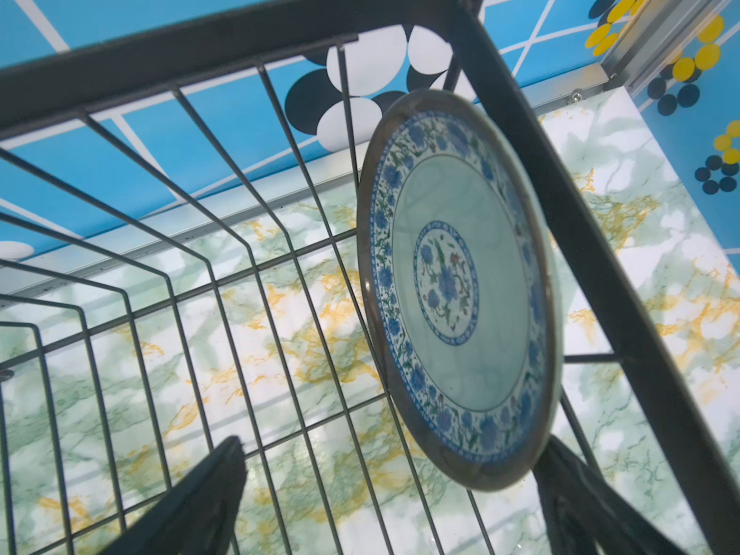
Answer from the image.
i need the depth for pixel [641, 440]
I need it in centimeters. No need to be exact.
Depth: 21 cm.
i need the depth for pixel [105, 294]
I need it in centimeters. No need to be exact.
Depth: 23 cm.
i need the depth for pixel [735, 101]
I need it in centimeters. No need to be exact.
Depth: 24 cm.
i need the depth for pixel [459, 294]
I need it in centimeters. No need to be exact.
Depth: 13 cm.
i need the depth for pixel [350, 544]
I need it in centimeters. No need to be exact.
Depth: 20 cm.
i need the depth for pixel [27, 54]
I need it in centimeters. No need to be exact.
Depth: 15 cm.
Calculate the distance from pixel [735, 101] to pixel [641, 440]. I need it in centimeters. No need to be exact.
That's roughly 26 cm.
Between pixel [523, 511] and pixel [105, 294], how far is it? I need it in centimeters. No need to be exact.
Around 31 cm.
